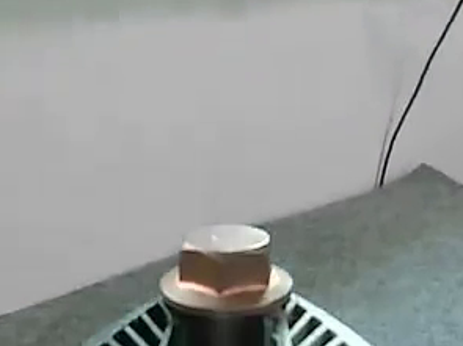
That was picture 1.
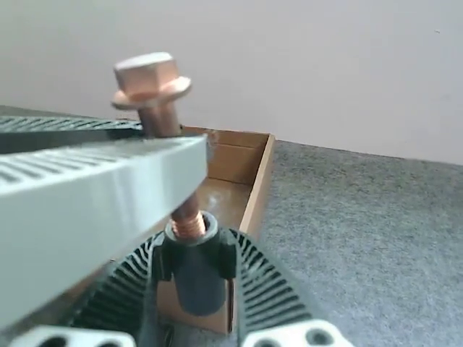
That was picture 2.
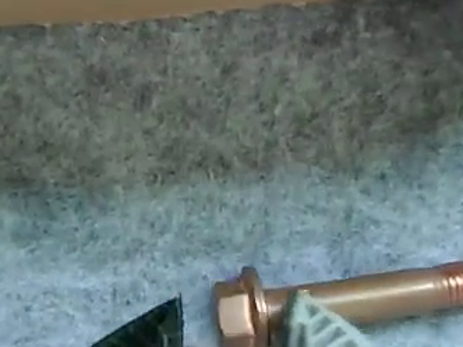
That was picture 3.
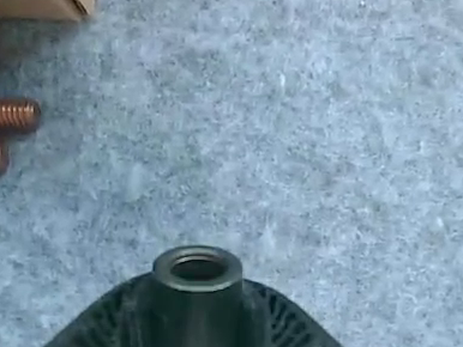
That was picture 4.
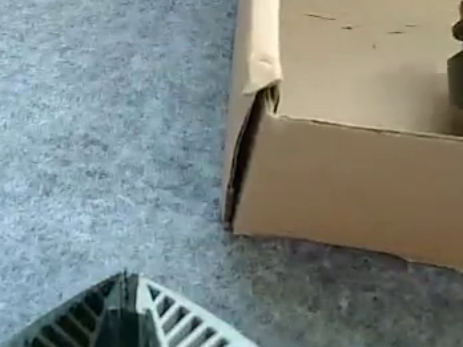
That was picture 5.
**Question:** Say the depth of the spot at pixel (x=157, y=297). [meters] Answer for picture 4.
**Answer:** 0.11 meters

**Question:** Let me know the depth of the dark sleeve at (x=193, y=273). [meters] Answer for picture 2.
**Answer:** 0.11 meters

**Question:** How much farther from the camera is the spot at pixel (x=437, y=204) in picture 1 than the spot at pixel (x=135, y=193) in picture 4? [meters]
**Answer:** 0.53 meters

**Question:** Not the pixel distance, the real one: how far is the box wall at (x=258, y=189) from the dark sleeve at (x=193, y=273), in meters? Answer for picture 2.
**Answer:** 0.15 meters

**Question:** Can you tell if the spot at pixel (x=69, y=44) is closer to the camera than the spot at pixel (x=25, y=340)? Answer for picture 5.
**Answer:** No

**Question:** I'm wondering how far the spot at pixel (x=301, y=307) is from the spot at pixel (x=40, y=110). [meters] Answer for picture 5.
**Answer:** 0.10 meters

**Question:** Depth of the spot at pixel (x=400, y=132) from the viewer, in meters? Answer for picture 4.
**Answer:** 0.16 meters

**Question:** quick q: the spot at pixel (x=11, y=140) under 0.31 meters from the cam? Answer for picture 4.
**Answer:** Yes

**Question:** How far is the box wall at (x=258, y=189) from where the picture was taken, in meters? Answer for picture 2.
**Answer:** 0.25 meters

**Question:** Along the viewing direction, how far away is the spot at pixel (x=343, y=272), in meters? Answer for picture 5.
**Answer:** 0.16 meters

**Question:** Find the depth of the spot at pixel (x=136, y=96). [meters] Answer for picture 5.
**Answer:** 0.19 meters

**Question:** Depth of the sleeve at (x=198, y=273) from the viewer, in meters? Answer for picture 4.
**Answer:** 0.12 meters

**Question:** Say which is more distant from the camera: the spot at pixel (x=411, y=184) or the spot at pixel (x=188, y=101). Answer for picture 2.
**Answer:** The spot at pixel (x=188, y=101)

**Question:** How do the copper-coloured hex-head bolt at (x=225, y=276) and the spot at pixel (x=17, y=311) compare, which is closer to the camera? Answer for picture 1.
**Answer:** The copper-coloured hex-head bolt at (x=225, y=276)

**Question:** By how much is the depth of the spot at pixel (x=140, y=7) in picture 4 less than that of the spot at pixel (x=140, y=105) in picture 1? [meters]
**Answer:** 0.32 meters

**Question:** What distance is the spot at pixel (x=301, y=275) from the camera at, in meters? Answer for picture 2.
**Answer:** 0.26 meters

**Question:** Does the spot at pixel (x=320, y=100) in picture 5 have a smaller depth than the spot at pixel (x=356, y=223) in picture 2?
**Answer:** Yes

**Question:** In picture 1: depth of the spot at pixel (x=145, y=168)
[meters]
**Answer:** 0.51 meters

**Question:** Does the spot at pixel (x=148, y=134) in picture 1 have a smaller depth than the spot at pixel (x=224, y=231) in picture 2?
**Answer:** No

